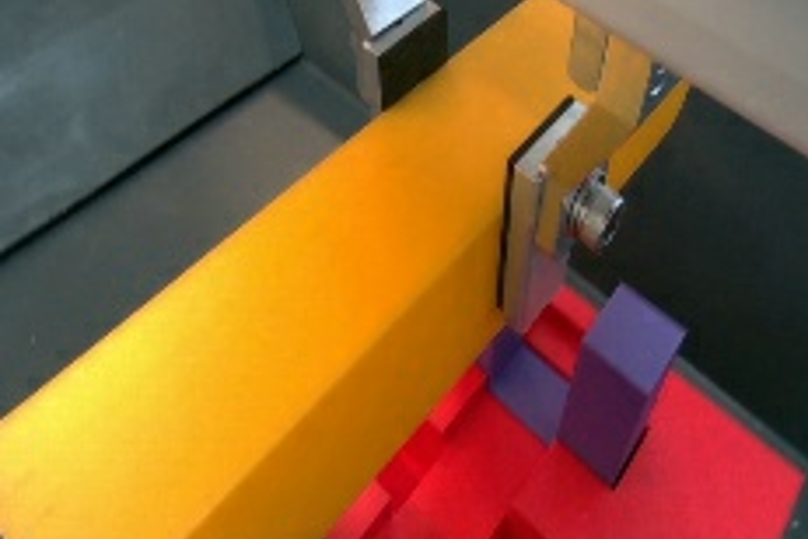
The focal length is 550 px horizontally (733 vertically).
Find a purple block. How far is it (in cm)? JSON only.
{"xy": [631, 351], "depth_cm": 21.1}
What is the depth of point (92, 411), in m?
0.09
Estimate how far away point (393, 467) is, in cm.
29.1
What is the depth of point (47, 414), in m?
0.09
